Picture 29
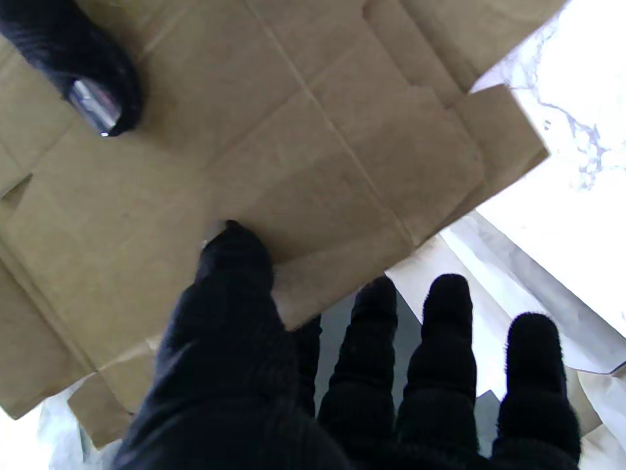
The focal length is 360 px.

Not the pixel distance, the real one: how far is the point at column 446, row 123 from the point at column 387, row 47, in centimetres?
2.5 centimeters
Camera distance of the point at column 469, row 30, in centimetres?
8.9 centimeters
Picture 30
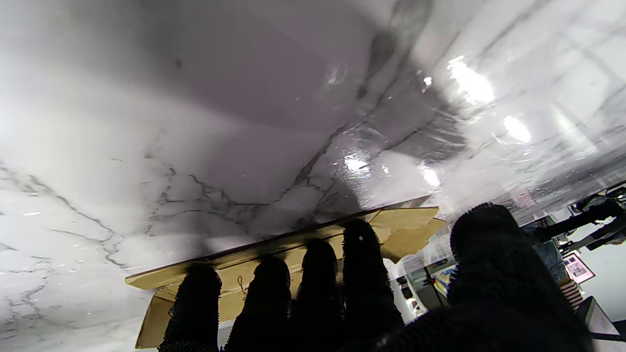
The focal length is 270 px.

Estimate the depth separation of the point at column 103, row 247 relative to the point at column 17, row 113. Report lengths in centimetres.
5.3 centimeters
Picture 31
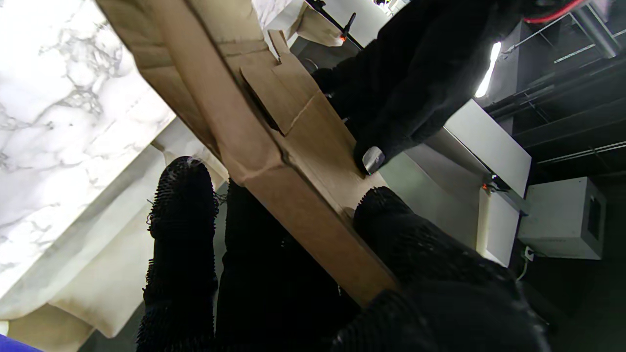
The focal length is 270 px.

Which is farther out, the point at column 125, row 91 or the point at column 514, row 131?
the point at column 514, row 131
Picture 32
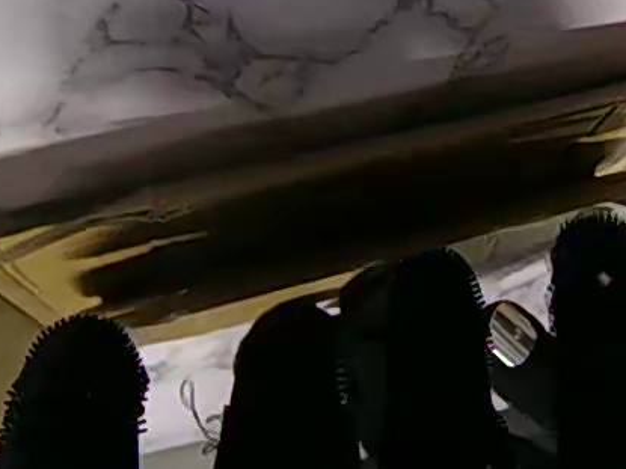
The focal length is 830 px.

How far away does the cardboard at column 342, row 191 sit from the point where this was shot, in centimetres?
18.1 centimeters
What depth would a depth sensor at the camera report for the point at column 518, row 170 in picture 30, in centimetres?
20.0 centimeters
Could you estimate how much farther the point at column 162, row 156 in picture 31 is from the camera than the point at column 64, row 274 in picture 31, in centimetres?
15.0 centimeters
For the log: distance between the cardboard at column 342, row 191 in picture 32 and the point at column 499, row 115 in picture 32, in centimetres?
3.9 centimeters
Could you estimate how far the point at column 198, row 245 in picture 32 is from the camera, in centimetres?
17.6 centimeters
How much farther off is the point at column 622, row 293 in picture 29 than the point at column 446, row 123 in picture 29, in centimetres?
21.0 centimeters
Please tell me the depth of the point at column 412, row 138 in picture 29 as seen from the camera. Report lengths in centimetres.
9.6 centimeters
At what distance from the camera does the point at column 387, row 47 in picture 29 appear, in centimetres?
9.4 centimeters
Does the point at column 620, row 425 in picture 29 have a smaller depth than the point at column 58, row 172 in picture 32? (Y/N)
N
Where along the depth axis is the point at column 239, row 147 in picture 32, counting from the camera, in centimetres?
16.7 centimeters
